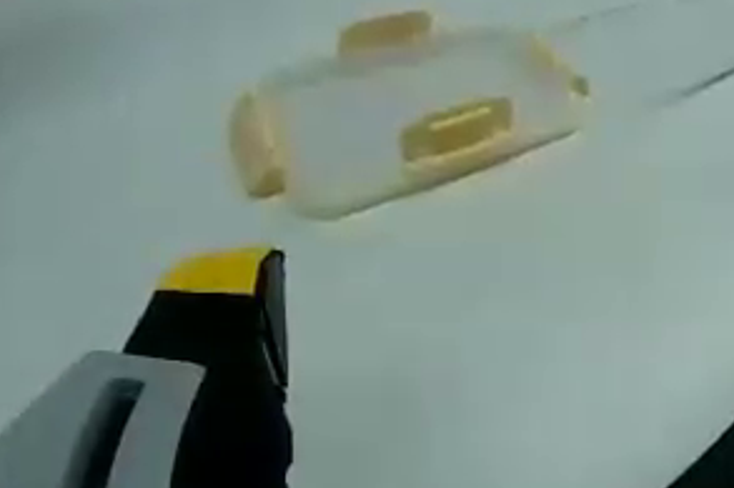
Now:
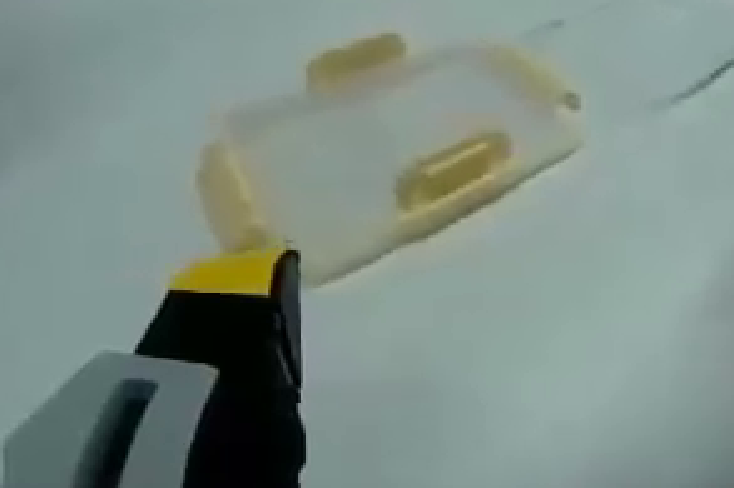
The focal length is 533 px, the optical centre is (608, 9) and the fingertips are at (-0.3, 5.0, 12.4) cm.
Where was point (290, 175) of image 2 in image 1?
[313, 127]
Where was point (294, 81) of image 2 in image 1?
[327, 44]
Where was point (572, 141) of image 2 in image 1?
[579, 122]
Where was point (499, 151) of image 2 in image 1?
[501, 117]
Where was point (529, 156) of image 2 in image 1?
[535, 128]
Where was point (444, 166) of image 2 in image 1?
[448, 123]
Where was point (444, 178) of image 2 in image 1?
[448, 135]
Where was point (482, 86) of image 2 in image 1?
[500, 67]
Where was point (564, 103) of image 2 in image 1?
[575, 89]
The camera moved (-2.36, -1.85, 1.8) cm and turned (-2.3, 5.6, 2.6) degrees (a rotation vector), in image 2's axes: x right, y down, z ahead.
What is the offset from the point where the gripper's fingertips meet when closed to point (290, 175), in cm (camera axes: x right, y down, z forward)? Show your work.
In image 1: (313, 127)
Lens distortion: too large to triangulate
Depth ≈ 21.3 cm
Right of the camera ≈ -15.2 cm
Down from the camera ≈ 8.0 cm
Offset = (right, down, depth) - fingertips = (-15.2, 8.0, 21.3) - (-0.3, 5.0, 12.4) = (-14.9, 3.0, 8.9) cm
Would the fingertips close on that exact spot? no
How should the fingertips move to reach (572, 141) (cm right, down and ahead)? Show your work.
In image 1: (579, 122)
Lens distortion: small
With the camera's turn undone = (579, 122) rotated by (2.3, -5.6, -2.6) degrees = (531, 103)
Shift in x = 531 - 572 = -41 px
Pixels from centre = 531 - 608 = -77 px
Depth = (focal length × move right - pixels from centre × move ahead) / shift = (533 × (-2.36) - (-77) × 1.8) / (-41) = (-1257.88 - (-138.6)) / (-41) = -1119.28 / (-41) = 27.3 cm
Right of the camera = (x - centre x) × depth / focal length = (572 - 608) × 27.3 / 533 = -1.8 cm
Down from the camera = (y - centre y) × depth / focal length = (141 - 9) × 27.3 / 533 = 6.8 cm
Offset = (right, down, depth) - fingertips = (-1.8, 6.8, 27.3) - (-0.3, 5.0, 12.4) = (-1.5, 1.8, 14.9) cm
Would the fingertips close on that exact spot? no
